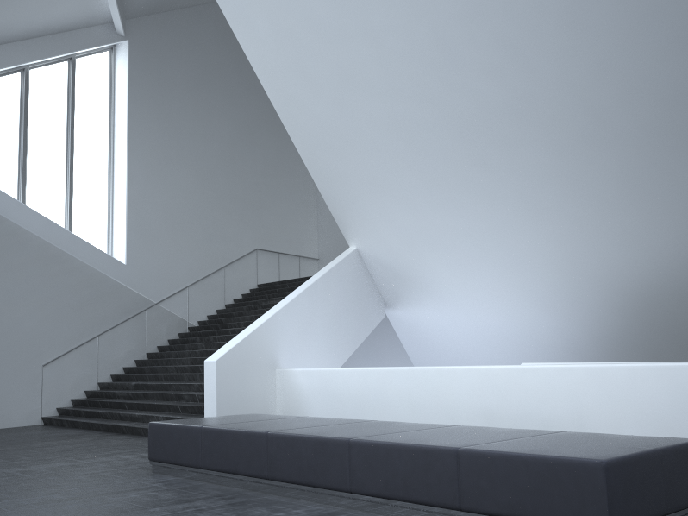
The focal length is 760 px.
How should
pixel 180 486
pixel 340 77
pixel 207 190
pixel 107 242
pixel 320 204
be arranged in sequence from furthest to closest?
pixel 320 204
pixel 207 190
pixel 107 242
pixel 340 77
pixel 180 486

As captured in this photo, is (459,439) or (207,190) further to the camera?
(207,190)

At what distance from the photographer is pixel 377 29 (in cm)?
1101

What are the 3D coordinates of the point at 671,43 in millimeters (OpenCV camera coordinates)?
(3535, -2315, 8246)

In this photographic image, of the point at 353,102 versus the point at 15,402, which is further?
the point at 15,402

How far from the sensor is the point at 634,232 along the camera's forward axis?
10996 millimetres

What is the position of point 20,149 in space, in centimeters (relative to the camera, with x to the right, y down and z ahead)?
(-737, -247, 1744)

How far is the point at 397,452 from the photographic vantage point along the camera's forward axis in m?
5.92

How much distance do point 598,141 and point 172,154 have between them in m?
13.5

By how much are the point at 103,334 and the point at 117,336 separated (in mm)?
417

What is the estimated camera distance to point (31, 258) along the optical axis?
55.1 feet

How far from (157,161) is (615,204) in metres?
13.1

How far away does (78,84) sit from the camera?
1907cm

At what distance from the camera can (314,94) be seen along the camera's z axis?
13.4 meters

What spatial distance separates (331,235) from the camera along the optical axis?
25938 millimetres

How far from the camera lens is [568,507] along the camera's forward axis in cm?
480

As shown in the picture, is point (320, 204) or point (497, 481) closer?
point (497, 481)

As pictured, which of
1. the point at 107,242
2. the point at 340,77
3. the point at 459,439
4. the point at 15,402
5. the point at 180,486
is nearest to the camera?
the point at 459,439

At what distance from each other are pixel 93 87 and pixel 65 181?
2732 millimetres

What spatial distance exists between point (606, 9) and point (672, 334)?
6.10 metres

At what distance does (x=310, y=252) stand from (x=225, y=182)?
4.65m

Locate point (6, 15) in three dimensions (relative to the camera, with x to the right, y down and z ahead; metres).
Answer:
(-6.99, -5.01, 15.85)

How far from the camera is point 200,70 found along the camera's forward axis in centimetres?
2208
